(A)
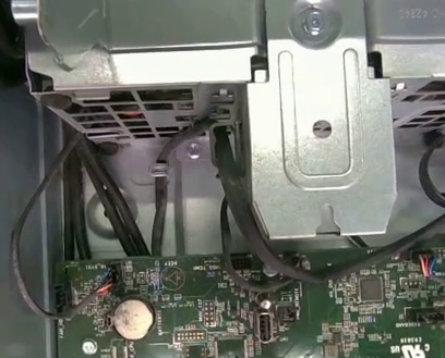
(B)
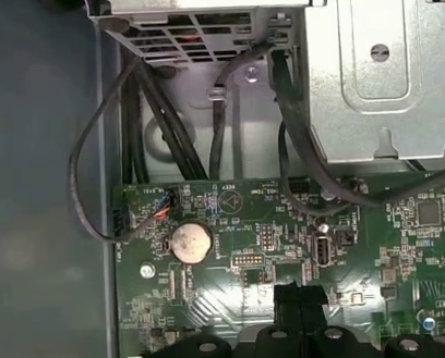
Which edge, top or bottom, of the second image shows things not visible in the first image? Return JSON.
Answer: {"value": "bottom"}
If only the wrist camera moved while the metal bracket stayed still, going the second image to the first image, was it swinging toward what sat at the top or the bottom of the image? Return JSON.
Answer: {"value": "the top"}
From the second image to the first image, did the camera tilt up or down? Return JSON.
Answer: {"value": "up"}
